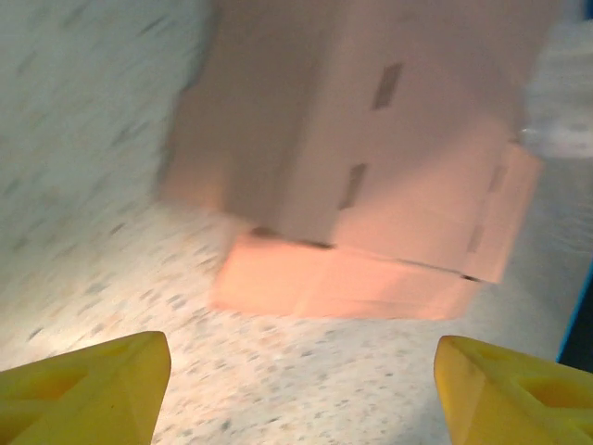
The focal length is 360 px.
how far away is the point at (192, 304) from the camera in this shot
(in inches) About 5.3 inches
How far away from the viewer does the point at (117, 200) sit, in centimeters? About 11.1 centimeters
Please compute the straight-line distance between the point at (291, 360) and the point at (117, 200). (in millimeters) About 112 millimeters
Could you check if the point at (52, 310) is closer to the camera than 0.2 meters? Yes
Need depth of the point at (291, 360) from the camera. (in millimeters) About 176 millimeters
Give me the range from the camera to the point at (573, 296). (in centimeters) About 53.6 centimeters
